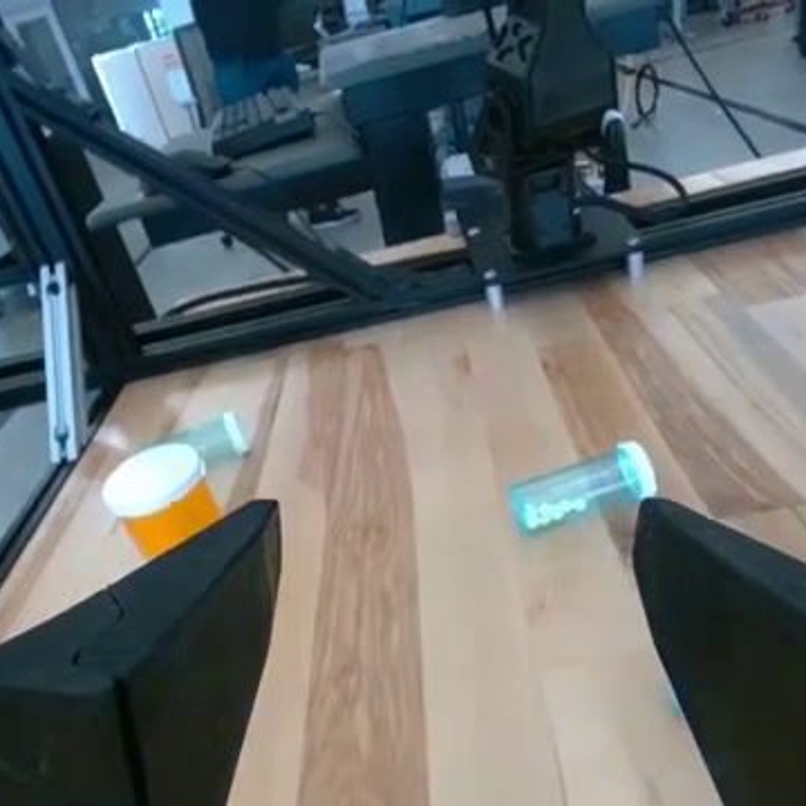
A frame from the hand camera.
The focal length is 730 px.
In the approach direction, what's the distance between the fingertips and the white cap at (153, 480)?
Roughly 7.7in ahead of the tips.

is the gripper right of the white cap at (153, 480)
Yes.

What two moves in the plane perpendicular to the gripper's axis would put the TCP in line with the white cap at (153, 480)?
The gripper should go 4.7in left and 3.5in down.

